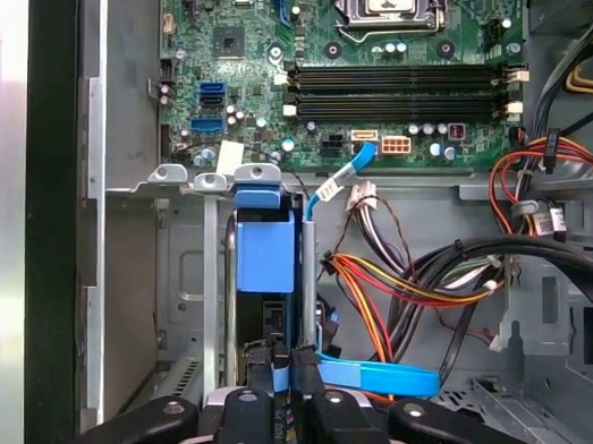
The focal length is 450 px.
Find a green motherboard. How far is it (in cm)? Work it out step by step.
Position in the image: (236, 35)
Edges: (161, 44), (522, 44)
Apparent size = 522 - 161 = 361 px
Physical size ~ 24.7 cm
Distance from the camera = focal length * physical size / apparent size = 450 * 24.7 / 361 = 30.8 cm
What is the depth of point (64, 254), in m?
0.16
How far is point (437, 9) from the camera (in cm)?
30.2
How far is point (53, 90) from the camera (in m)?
0.16
